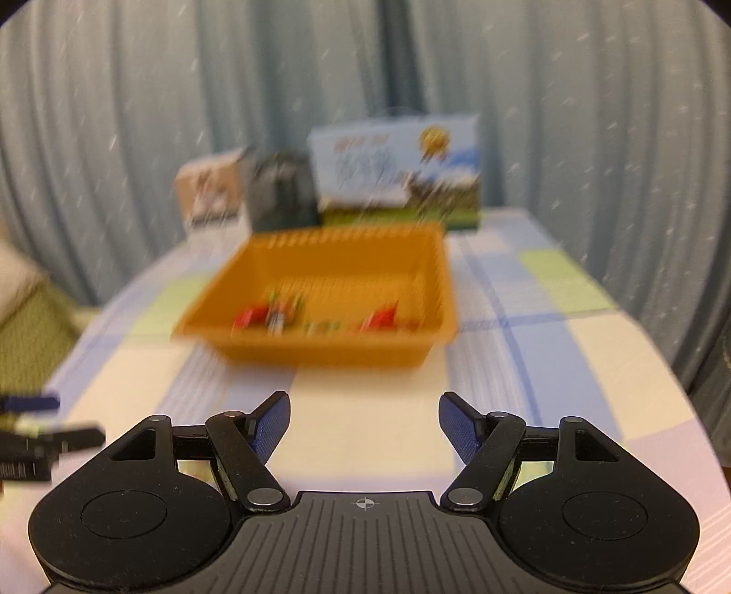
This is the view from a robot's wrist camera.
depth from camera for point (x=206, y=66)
Its depth is about 58.6 centimeters.

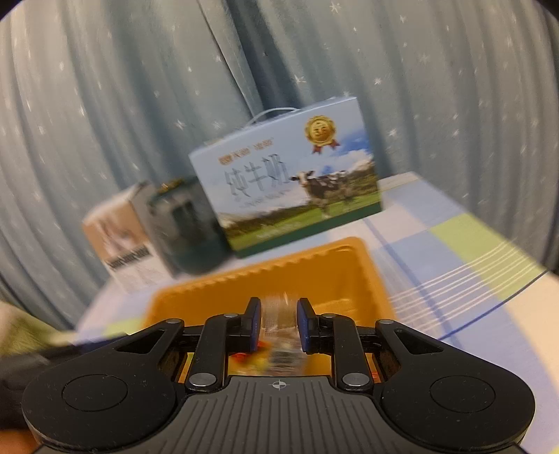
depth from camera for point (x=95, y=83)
Its depth is about 44.4 centimeters.

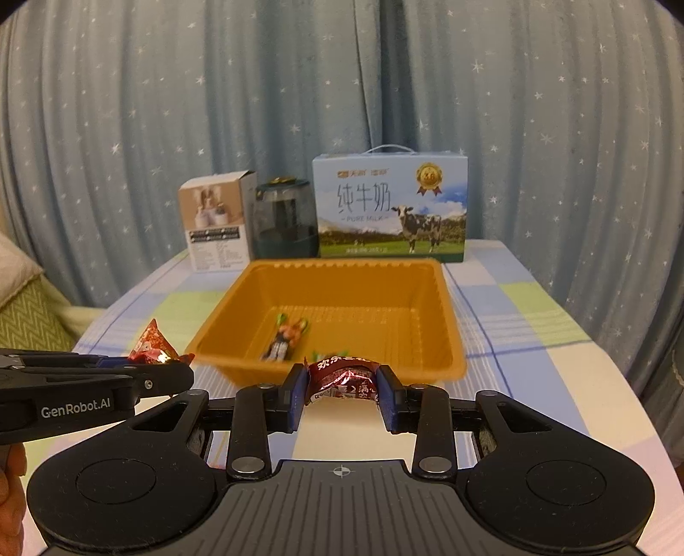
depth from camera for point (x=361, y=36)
Its depth is about 50.8 centimeters.

